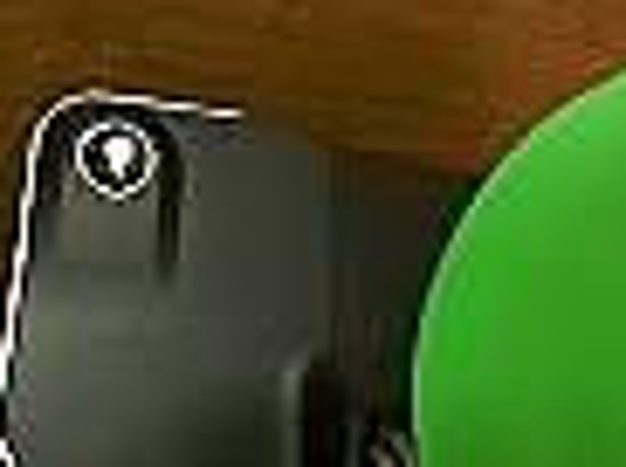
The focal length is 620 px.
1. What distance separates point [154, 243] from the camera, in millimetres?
That's 457mm.
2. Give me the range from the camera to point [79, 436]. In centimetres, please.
About 41.1cm.
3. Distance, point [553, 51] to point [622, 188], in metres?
It comes to 0.879m.
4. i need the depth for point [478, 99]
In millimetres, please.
Point [478, 99] sits about 855mm away.
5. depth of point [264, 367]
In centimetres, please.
The camera is 45.9cm from point [264, 367].
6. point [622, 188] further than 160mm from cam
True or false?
false
